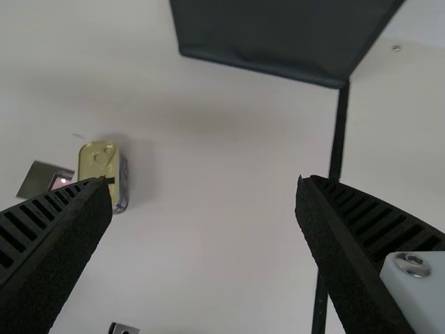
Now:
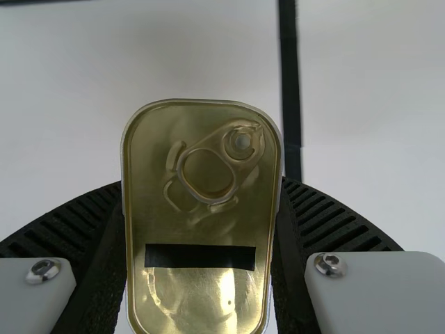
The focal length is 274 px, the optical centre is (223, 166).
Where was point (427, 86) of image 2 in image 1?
[413, 160]
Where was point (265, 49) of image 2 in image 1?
[322, 116]
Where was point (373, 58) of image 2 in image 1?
[383, 137]
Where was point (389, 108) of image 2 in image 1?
[391, 166]
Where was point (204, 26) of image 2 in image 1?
[290, 96]
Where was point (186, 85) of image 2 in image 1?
[273, 122]
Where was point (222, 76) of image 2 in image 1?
[295, 123]
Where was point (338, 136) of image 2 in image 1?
[359, 174]
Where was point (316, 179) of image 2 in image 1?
hidden
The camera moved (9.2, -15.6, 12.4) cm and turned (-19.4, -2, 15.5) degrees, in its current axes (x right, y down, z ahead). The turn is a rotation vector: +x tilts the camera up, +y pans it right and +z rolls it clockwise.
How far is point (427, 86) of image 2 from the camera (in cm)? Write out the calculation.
In image 1: (413, 160)
Lens distortion: small
Without the rotation = (413, 160) rotated by (19.4, 2, -15.5) degrees = (425, 1)
Shift in y = 1 − 86 = -85 px
Pixels from centre = 1 − 166 = -165 px
Depth = (focal length × move down − pixels from centre × move ahead) / shift = (274 × (-15.6) − (-165) × 12.4) / (-85) = (-4274.4 − (-2046)) / (-85) = -2228.4 / (-85) = 26.2 cm
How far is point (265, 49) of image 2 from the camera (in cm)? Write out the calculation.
In image 1: (322, 116)
Lens distortion: small
Without the rotation = (322, 116) rotated by (19.4, 2, -15.5) degrees = (315, -23)
Shift in y = -23 − 49 = -72 px
Pixels from centre = -23 − 166 = -189 px
Depth = (focal length × move down − pixels from centre × move ahead) / shift = (274 × (-15.6) − (-189) × 12.4) / (-72) = (-4274.4 − (-2343.6)) / (-72) = -1930.8 / (-72) = 26.8 cm
